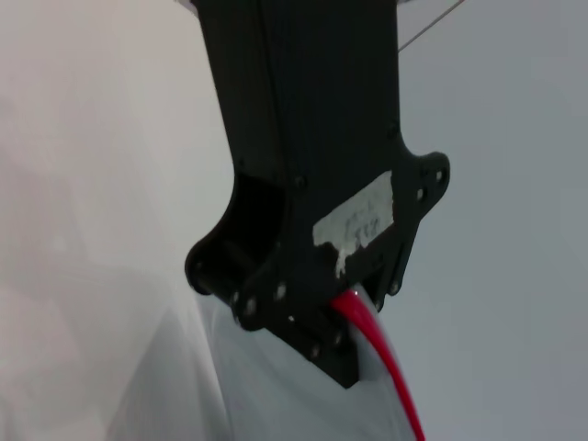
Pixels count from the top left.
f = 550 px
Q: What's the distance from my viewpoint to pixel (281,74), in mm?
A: 136 mm
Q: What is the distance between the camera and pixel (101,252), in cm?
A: 36.6 cm
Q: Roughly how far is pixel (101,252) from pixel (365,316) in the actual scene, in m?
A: 0.229 m
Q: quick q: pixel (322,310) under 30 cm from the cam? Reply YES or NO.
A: YES
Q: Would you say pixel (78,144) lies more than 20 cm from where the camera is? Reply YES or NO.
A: YES
